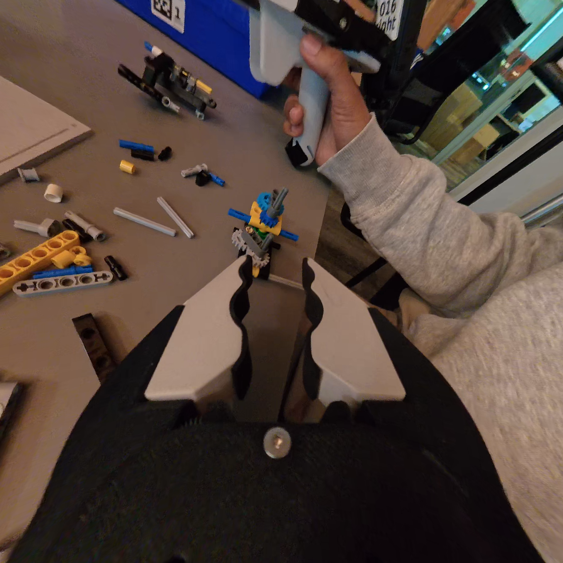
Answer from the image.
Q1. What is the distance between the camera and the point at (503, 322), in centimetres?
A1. 16.7 cm.

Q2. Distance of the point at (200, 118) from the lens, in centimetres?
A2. 25.2 cm.

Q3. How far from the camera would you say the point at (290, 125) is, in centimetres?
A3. 25.4 cm.

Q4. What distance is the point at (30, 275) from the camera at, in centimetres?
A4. 12.1 cm.

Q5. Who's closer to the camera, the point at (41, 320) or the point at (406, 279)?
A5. The point at (41, 320).

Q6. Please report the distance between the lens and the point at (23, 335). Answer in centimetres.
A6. 11.0 cm.

